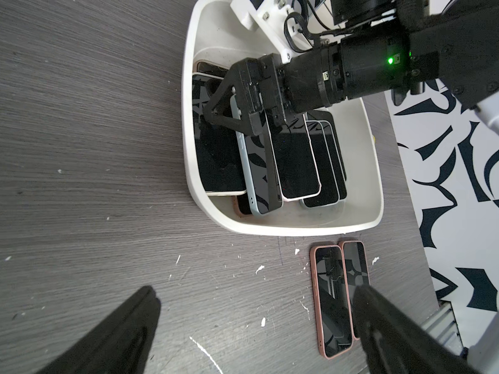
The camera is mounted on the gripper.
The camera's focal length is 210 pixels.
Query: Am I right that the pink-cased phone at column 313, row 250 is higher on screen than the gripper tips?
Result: yes
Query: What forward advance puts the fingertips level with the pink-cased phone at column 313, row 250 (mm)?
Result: 194 mm
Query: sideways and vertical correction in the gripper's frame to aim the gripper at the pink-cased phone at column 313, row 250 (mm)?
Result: 102 mm to the right; 161 mm down
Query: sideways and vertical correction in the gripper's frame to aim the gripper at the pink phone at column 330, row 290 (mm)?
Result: 130 mm to the right; 218 mm down
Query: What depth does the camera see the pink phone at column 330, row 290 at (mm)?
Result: 343 mm
